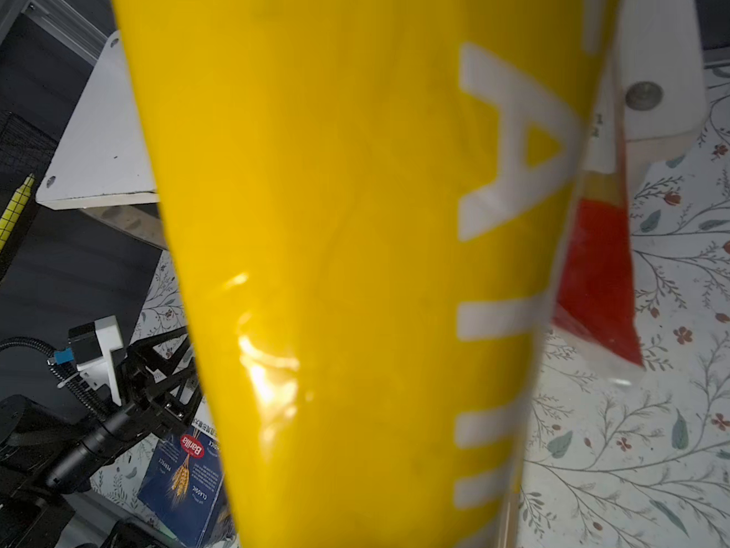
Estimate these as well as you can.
* **point (x=21, y=237) distance from lens:** 53.3 centimeters.
* **point (x=5, y=25) distance from lens:** 59.0 centimeters.
* **point (x=23, y=106) distance from lens:** 63.5 centimeters.
* **point (x=703, y=182) distance from lens:** 42.0 centimeters.
* **point (x=128, y=531) distance from lens:** 62.4 centimeters.
* **point (x=65, y=374) distance from lens:** 42.1 centimeters.
* **point (x=103, y=281) depth value:** 77.7 centimeters.
